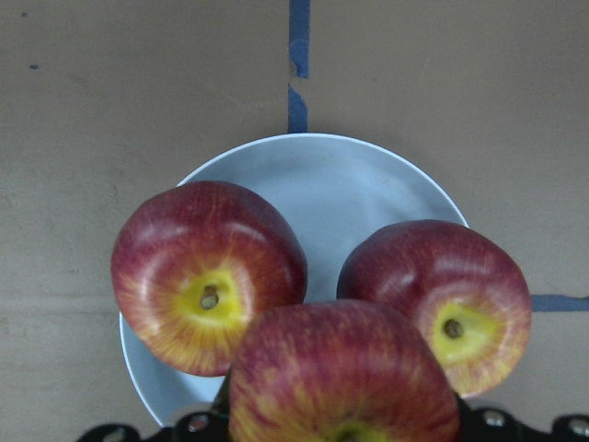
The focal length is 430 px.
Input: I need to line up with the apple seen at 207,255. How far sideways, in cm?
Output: left 4.3 centimetres
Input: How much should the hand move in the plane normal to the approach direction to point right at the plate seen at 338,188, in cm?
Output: right 0.8 centimetres / up 6.9 centimetres
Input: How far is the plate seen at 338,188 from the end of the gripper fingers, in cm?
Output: 9.3 centimetres
